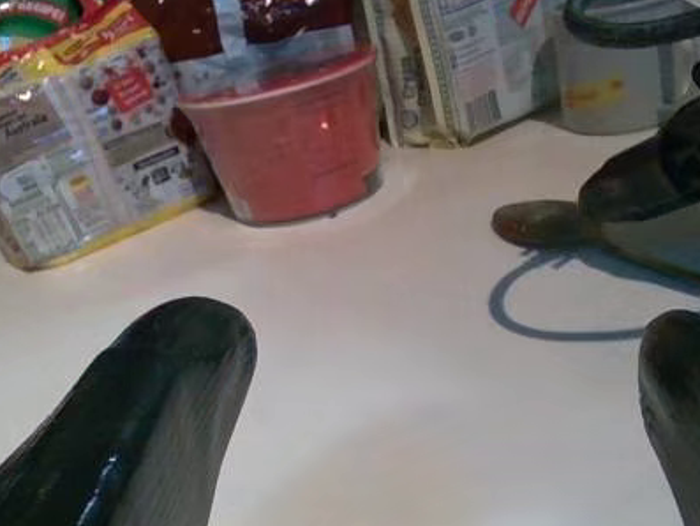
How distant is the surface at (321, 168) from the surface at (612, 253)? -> Approximately 18.3 cm.
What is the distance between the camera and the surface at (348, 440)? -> Approximately 24.5 cm.
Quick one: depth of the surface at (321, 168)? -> Approximately 42.9 cm.
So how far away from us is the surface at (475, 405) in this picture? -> Approximately 24.6 cm.
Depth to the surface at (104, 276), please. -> Approximately 44.3 cm.
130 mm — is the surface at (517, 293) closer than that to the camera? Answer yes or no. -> No.
